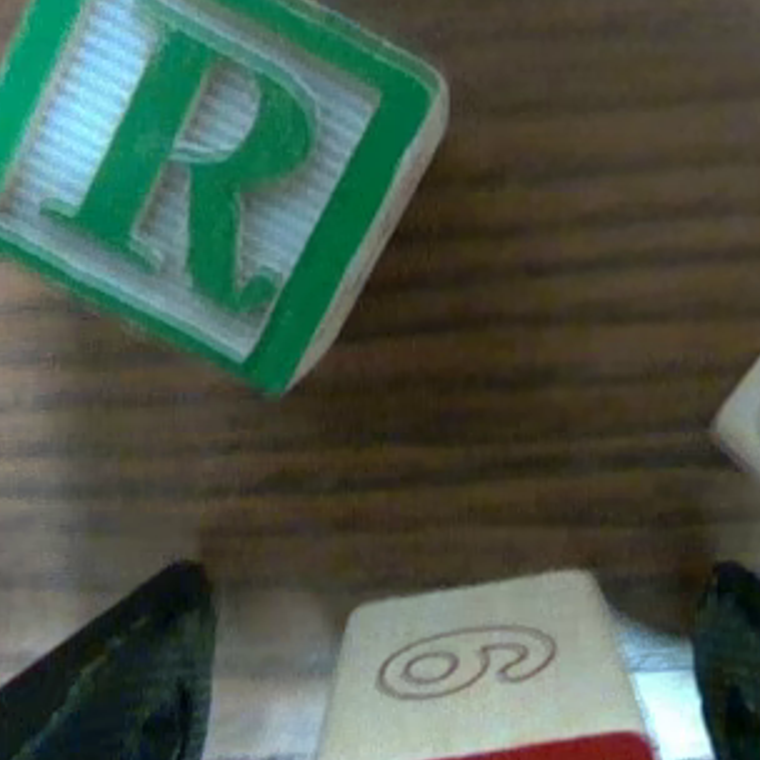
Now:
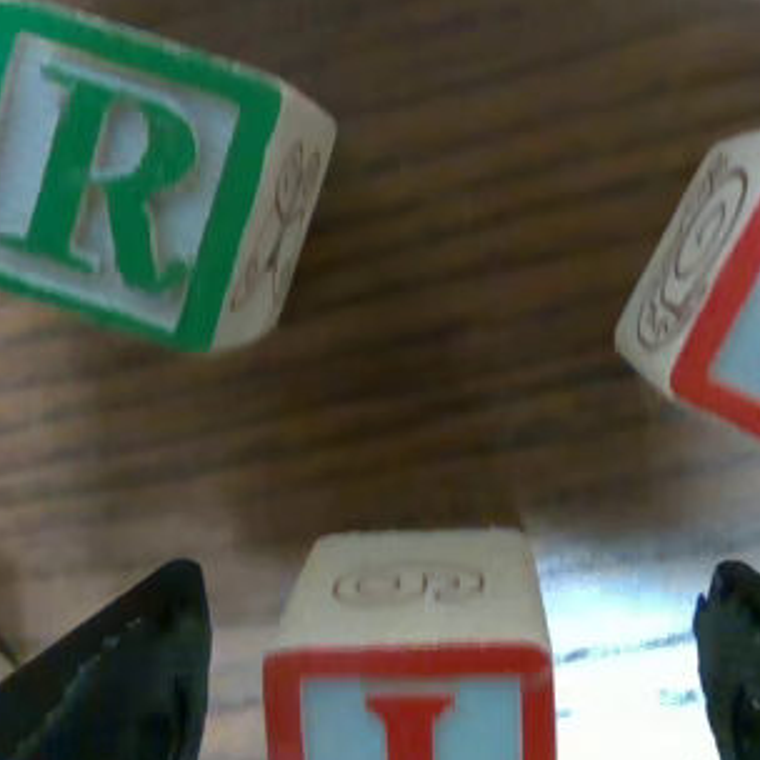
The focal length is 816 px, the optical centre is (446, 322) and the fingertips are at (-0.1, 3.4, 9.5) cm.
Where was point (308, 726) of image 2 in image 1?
out of view
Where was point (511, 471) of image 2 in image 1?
[571, 548]
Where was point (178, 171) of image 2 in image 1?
[287, 162]
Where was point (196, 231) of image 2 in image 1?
[296, 241]
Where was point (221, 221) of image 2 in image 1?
[330, 235]
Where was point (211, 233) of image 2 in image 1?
[314, 248]
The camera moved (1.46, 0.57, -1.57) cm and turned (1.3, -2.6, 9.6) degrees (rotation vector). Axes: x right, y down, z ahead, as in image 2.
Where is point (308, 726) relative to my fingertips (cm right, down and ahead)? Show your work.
Match in image 1: out of view, so can't triangulate
Depth ≈ 8.0 cm
Right of the camera = (x - centre x) · depth / focal length = (308 - 446) · 8.0 / 816 = -1.4 cm
Down from the camera = (y - centre y) · depth / focal length = (726 - 322) · 8.0 / 816 = 4.0 cm
From the fingertips = (right, down, depth) - fingertips = (-1.4, 4.0, 8.0) - (-0.1, 3.4, 9.5) = (-1.3, 0.6, -1.5) cm
Is that point where the fingertips would close? yes
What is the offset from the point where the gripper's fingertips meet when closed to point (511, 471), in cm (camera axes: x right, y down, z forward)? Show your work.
Match in image 1: (571, 548)
Lens distortion: small
With the camera's turn undone = (571, 548) rotated by (-1.3, 2.6, -9.6) degrees = (648, 543)
Disparity in x = 648 - 511 = 137 px
Pixels from centre = 648 - 446 = 202 px
Depth = (focal length · move right - pixels from centre · move ahead) / disparity = (816 · 1.46 - 202 · (-1.57)) / 137 = (1191.36 - (-317.14)) / 137 = 1508.5 / 137 = 11.0 cm
Right of the camera = (x - centre x) · depth / focal length = (511 - 446) · 11.0 / 816 = 0.9 cm
Down from the camera = (y - centre y) · depth / focal length = (471 - 322) · 11.0 / 816 = 2.0 cm
From the fingertips = (right, down, depth) - fingertips = (0.9, 2.0, 11.0) - (-0.1, 3.4, 9.5) = (1.0, -1.4, 1.5) cm
Is that point where the fingertips would close? no
